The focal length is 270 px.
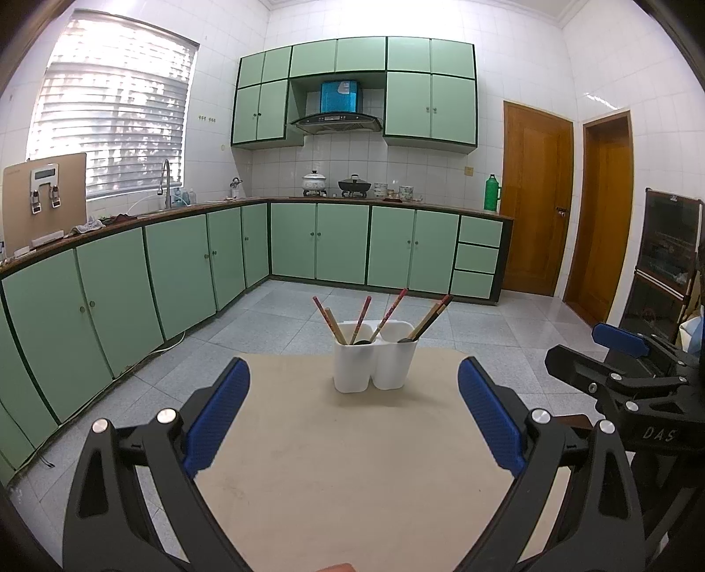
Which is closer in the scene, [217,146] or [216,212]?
[216,212]

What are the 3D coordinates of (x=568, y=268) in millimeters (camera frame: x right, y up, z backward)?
(2309, 212, -2256)

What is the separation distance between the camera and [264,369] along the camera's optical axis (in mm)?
522

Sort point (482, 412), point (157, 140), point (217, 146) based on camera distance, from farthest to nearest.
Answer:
point (217, 146) → point (157, 140) → point (482, 412)

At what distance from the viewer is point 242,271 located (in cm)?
200.6

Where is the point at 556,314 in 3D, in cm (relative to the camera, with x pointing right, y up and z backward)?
(188.8, -24.6, -201.7)

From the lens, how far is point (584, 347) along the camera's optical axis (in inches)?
57.44

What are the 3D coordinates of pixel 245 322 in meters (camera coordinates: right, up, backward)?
(-0.734, -0.229, -1.701)

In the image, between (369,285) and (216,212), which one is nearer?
(216,212)

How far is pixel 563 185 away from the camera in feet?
6.76

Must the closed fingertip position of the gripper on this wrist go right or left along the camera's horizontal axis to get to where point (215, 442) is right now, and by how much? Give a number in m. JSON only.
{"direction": "left", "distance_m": 0.051}

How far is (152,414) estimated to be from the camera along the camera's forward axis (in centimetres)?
83.5

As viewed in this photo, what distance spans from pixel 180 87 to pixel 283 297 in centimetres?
203.0

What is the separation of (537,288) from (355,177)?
2.25 meters

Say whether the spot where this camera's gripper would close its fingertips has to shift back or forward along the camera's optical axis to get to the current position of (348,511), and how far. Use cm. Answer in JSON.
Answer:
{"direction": "forward", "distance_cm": 12.4}

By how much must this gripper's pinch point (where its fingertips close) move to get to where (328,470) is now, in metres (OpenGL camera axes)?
(-0.036, -0.221, -0.186)

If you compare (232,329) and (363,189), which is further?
(363,189)

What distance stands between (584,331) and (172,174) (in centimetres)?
364.8

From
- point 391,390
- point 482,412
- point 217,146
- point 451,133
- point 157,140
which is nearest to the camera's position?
point 482,412

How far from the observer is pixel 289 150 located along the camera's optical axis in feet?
8.49

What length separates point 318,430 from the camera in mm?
388

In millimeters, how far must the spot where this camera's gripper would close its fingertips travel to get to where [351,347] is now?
301

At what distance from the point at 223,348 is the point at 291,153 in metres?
2.17

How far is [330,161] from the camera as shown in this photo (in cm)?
254.7

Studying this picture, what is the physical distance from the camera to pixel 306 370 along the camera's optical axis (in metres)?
0.53

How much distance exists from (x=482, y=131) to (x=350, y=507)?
2.87 m

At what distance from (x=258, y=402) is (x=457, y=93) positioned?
241.1 centimetres
